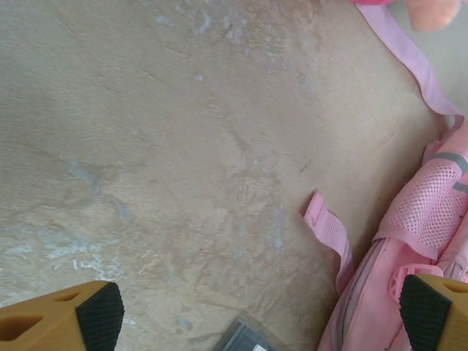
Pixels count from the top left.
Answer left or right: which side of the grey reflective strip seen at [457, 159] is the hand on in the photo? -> Left.
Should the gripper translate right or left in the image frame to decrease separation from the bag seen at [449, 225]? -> Right.
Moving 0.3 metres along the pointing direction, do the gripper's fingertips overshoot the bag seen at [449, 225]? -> Yep.
